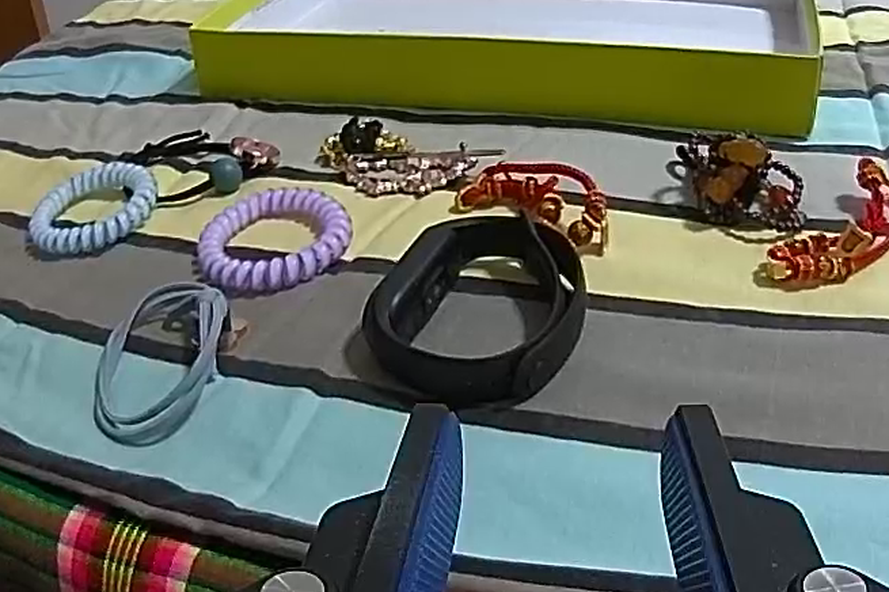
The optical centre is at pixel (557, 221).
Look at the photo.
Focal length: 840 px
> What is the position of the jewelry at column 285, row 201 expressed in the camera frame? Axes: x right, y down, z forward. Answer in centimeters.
(-9.4, -0.7, 28.1)
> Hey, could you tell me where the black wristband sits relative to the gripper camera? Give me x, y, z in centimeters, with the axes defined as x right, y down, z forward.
(-3.7, 1.6, 22.9)
